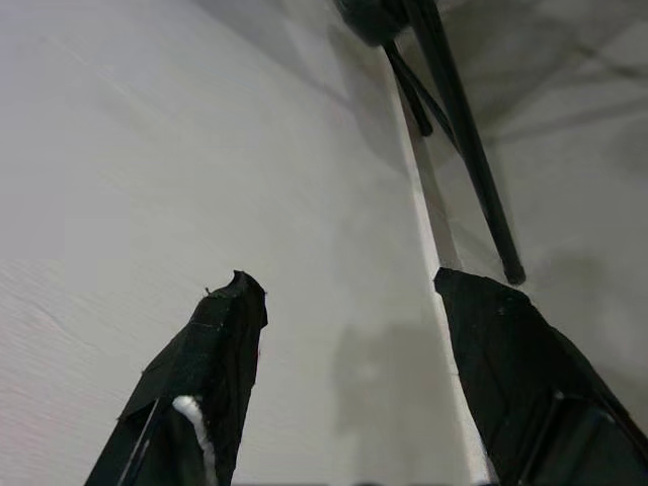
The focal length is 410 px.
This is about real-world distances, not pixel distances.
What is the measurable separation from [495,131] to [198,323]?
858mm

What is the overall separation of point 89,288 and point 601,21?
983mm

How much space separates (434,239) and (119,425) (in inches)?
22.66

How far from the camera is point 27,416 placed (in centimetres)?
17.3

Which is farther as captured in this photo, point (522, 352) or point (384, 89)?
point (384, 89)

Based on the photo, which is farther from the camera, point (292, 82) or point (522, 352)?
point (292, 82)

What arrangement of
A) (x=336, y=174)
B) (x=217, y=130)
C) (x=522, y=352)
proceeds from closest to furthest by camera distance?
(x=522, y=352) → (x=217, y=130) → (x=336, y=174)

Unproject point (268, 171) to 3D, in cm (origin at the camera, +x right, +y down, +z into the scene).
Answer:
(-5.2, -6.6, 37.1)

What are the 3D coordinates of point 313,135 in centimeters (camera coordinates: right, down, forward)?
(-1.6, -12.4, 47.0)

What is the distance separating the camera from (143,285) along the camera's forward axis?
232 mm

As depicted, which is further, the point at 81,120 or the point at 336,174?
the point at 336,174

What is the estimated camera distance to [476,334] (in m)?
0.08

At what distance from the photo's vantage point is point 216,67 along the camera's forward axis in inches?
14.76

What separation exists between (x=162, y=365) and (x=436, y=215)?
619 mm

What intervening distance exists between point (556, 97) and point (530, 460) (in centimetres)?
88.0

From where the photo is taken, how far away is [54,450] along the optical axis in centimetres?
17.4

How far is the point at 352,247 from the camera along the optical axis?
434 millimetres

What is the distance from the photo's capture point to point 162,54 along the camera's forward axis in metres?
0.33

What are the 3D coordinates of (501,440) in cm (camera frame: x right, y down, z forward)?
(3.1, 3.5, 7.4)

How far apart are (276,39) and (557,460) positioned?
52.4 centimetres

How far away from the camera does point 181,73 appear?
33.2 centimetres

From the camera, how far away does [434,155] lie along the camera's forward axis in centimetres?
78.9

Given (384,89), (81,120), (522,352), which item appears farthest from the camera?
(384,89)
